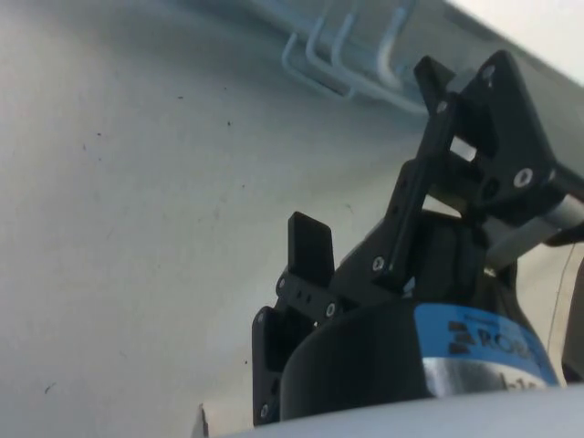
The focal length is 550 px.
Q1. Which has the larger distance to the camera, point (259, 34) or point (228, 357)? Tell me briefly.
A1. That would be point (228, 357).

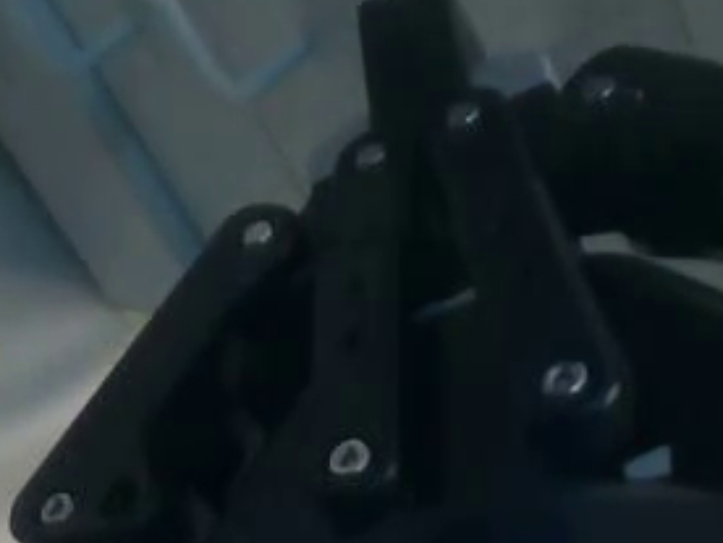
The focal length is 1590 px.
Q2. Which has the larger distance to the camera, point (336, 14) or point (95, 329)? Tell me briefly.
A2. That would be point (95, 329).

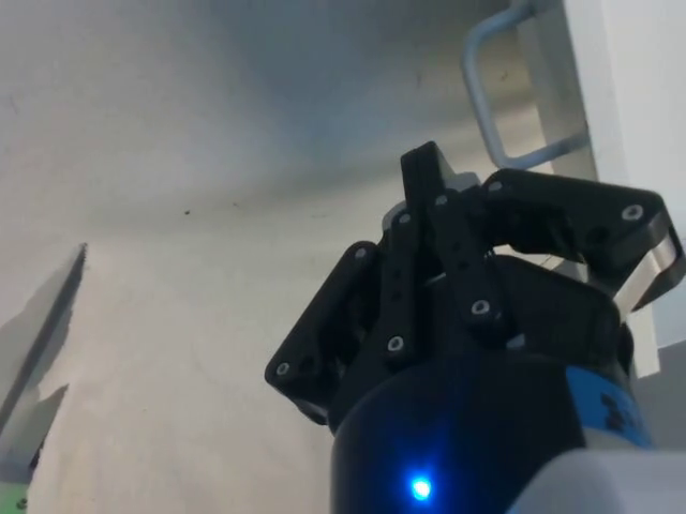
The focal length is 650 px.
Q3. Which has the larger distance to the camera, point (433, 111) or point (118, 168)? Tell me briefly.
A3. That would be point (433, 111).

